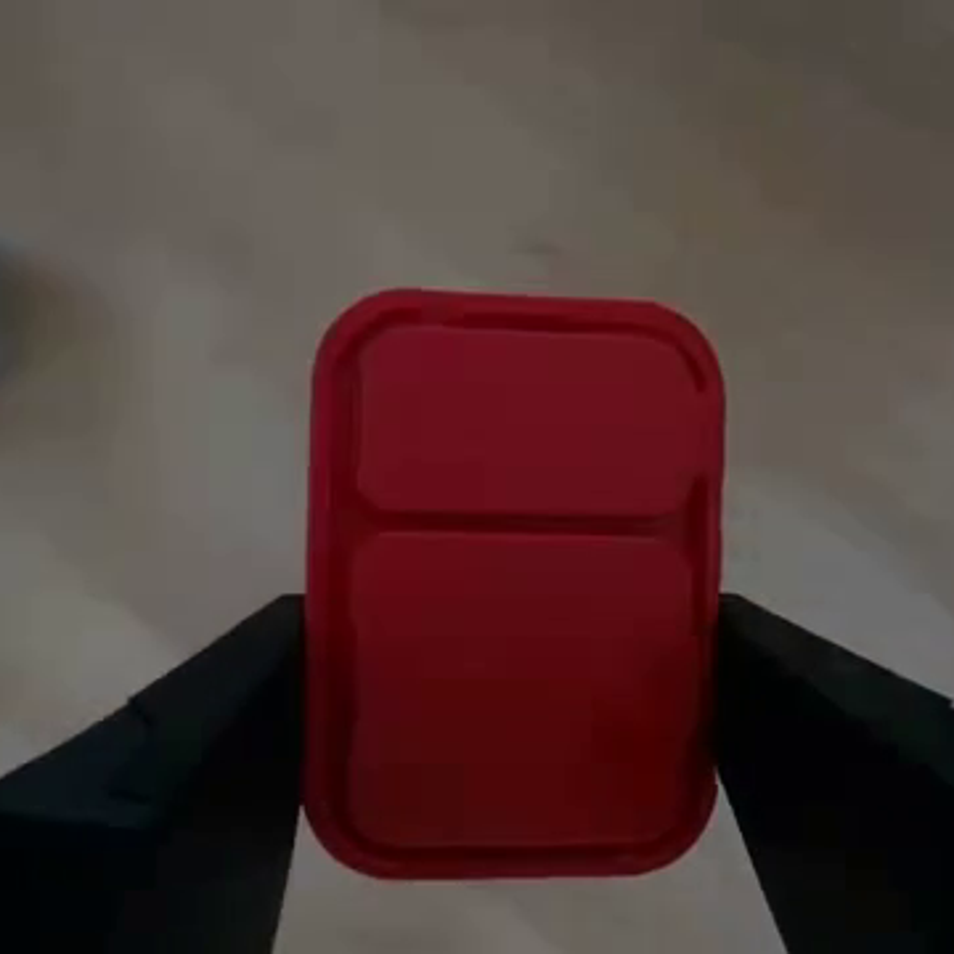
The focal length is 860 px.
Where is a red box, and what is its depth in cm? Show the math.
Pixel: (518, 412)
Opposite edges: (507, 876), (520, 298)
Size in the image = sqrt((520 - 507)^2 + (876 - 298)^2) = 578 px
Actual size ≈ 6.3 cm
Depth = focal length * actual size / size in the image = 860 * 6.3 / 578 = 9.4 cm
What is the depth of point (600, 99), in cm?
22.7
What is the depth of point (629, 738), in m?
0.09
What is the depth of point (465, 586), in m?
0.09
